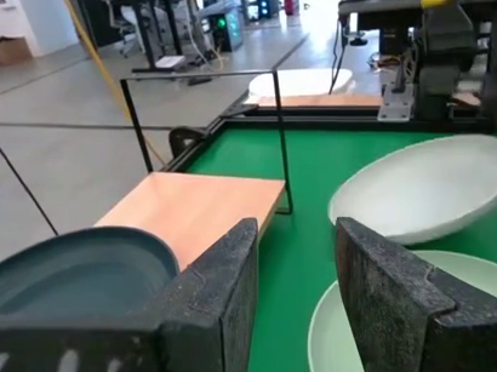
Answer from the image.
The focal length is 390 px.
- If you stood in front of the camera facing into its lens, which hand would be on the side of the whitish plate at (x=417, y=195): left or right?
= left
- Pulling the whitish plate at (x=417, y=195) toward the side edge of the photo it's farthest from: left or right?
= left
